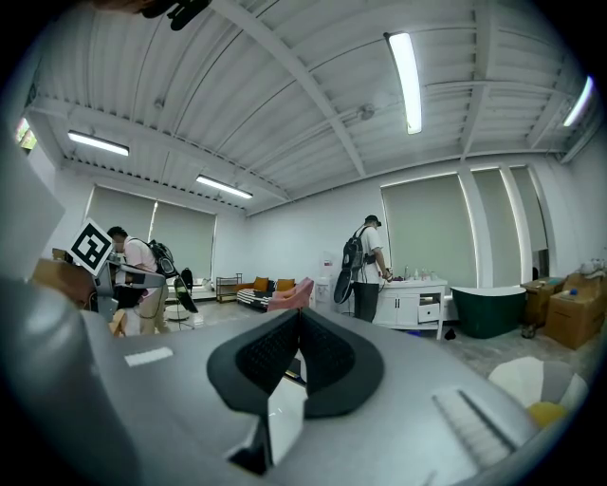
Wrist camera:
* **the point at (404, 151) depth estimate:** 6.4 feet
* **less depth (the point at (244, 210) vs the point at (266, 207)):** The point at (266, 207)
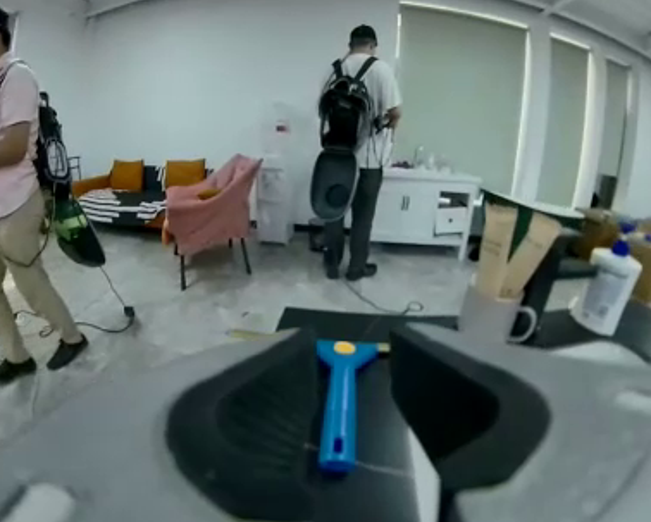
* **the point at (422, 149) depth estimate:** 8.2 feet
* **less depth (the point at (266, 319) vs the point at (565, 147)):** The point at (266, 319)
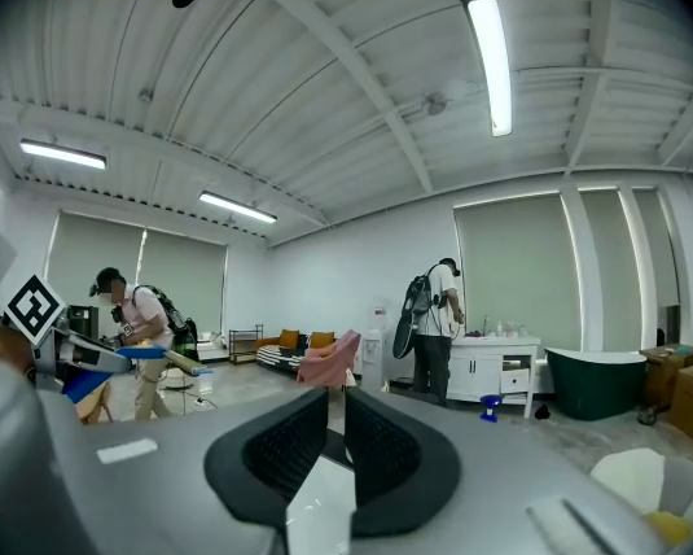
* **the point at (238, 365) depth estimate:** 11.1 feet
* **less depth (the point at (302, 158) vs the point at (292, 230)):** The point at (302, 158)
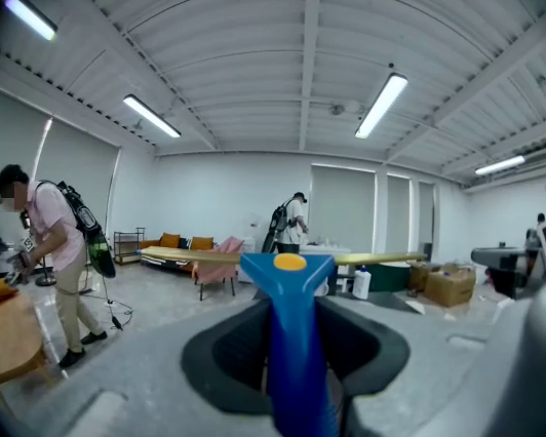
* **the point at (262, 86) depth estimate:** 5.6 feet
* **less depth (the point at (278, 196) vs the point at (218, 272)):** The point at (218, 272)
